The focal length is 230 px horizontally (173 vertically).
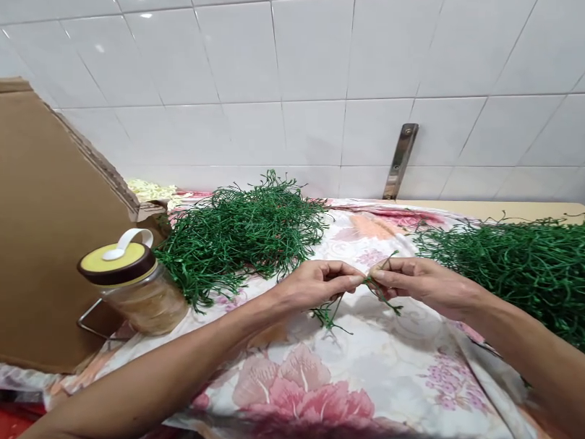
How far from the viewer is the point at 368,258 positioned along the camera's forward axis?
1.482 feet

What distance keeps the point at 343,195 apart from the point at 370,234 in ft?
0.778

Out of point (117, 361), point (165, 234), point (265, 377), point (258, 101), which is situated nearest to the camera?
point (265, 377)

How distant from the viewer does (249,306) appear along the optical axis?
27.2 centimetres

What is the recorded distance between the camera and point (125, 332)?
356 millimetres

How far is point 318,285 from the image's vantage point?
0.271 m

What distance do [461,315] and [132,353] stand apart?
0.425 meters

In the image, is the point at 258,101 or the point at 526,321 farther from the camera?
the point at 258,101

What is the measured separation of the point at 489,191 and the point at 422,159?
0.246m

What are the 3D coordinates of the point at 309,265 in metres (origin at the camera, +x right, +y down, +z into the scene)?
(0.024, 0.079, 0.302)

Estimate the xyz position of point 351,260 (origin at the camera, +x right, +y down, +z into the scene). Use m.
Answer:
(0.117, 0.106, 0.450)

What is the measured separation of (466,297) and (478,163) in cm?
55.1

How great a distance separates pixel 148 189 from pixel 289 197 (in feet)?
1.490

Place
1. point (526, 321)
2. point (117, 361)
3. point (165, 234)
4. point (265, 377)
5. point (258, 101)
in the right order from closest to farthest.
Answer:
1. point (526, 321)
2. point (265, 377)
3. point (117, 361)
4. point (165, 234)
5. point (258, 101)

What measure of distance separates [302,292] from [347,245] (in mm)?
252

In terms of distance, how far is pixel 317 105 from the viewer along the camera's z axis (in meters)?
0.544

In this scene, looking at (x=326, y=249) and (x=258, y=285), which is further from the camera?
(x=326, y=249)

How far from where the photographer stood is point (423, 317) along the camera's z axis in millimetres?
332

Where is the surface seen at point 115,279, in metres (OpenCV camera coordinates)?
(-0.188, 0.086, 0.256)

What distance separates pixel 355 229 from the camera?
21.25 inches

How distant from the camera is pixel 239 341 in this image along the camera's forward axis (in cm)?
26.3

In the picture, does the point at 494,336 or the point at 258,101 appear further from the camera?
the point at 258,101

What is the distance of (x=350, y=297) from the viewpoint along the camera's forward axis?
37.2cm
